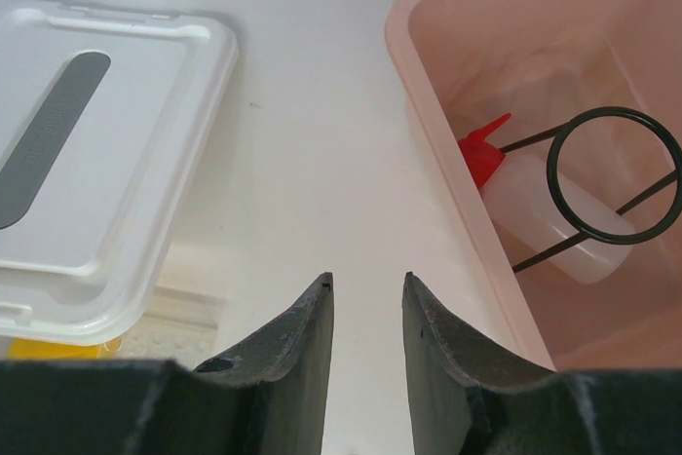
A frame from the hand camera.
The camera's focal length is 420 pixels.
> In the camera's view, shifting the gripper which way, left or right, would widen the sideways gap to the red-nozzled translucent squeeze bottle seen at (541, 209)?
left
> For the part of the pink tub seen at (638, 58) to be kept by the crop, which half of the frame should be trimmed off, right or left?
left
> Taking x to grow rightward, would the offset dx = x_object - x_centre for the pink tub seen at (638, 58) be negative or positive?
positive
